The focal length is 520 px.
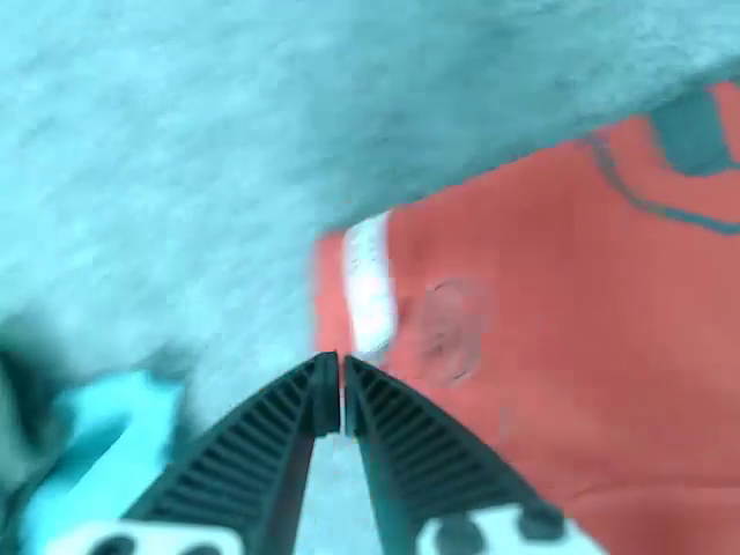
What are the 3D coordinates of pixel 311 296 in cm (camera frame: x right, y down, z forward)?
(-2.1, 0.6, 19.0)

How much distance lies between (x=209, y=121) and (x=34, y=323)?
0.339 feet

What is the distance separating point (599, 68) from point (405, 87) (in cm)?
6.3

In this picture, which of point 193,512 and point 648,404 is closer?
point 193,512

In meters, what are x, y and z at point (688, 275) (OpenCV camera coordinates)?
(0.109, -0.001, 0.178)

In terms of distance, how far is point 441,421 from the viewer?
102 mm

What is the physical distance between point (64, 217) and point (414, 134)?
13.1 centimetres

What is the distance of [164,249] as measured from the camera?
19.1 centimetres

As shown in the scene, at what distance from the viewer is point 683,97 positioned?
0.555 feet

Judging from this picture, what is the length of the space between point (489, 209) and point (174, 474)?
131 mm

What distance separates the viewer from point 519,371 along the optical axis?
0.188m

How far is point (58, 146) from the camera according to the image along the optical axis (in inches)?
7.40

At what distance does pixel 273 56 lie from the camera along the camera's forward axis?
0.583 ft

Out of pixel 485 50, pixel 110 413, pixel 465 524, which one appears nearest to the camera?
pixel 465 524

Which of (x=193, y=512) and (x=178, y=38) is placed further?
(x=178, y=38)

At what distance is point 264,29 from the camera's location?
0.579 feet

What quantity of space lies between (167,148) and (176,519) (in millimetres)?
141

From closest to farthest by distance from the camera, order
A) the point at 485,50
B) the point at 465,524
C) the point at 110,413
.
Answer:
the point at 465,524
the point at 485,50
the point at 110,413

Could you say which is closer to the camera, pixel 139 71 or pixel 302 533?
pixel 139 71

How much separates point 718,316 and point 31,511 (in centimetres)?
24.6

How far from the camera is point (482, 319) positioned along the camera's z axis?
7.33 inches

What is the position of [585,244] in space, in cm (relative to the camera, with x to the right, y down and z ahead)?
(7.5, -1.2, 17.9)

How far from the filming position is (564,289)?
182 millimetres
